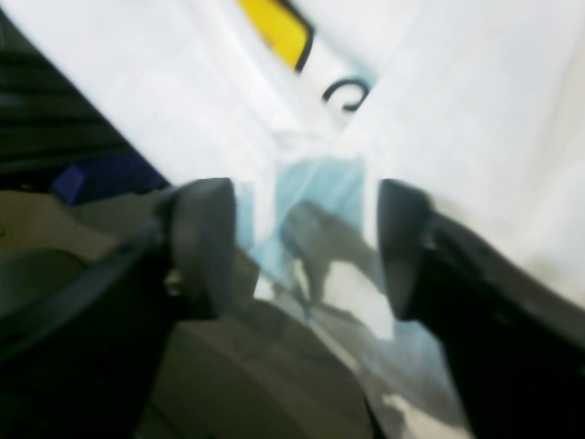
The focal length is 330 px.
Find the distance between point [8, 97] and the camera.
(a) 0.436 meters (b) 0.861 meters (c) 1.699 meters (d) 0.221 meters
d

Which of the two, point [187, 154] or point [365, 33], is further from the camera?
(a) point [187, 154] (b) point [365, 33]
a

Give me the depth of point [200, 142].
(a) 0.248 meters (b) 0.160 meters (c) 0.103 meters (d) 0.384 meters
b

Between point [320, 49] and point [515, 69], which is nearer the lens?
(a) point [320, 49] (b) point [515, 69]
b

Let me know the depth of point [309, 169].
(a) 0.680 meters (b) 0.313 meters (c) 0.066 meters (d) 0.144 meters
d

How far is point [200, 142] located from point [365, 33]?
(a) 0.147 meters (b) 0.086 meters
b

